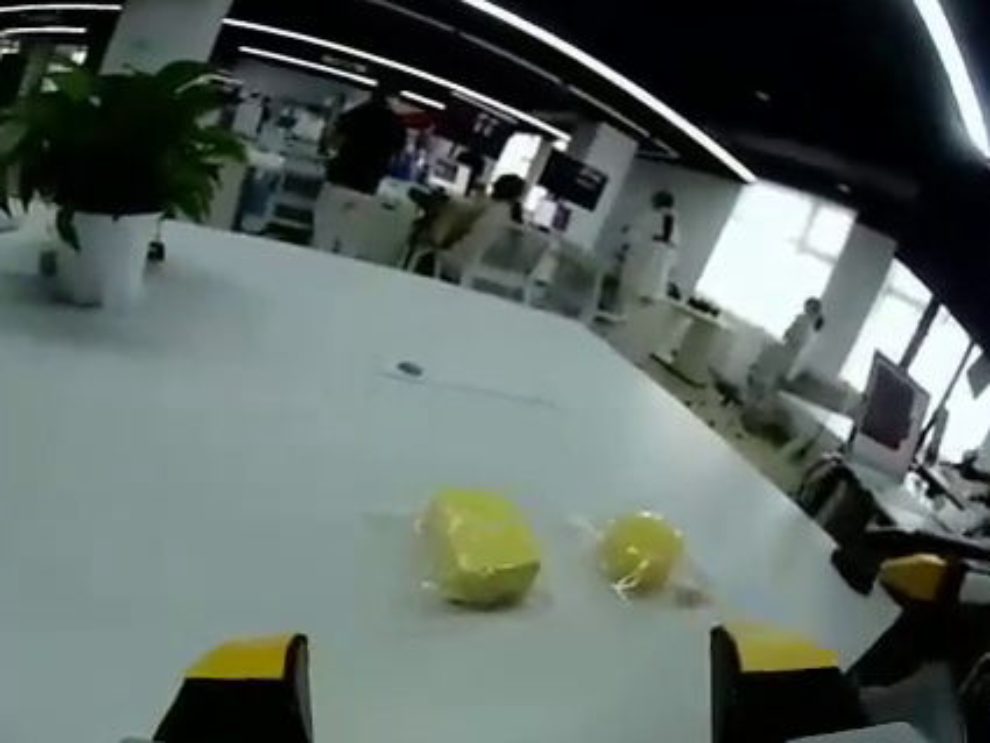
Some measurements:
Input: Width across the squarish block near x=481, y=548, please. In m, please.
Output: 0.088m
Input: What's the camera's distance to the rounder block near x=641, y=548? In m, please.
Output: 0.448m
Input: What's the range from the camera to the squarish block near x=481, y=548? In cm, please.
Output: 35.9cm
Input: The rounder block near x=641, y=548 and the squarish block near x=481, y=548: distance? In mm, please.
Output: 175mm
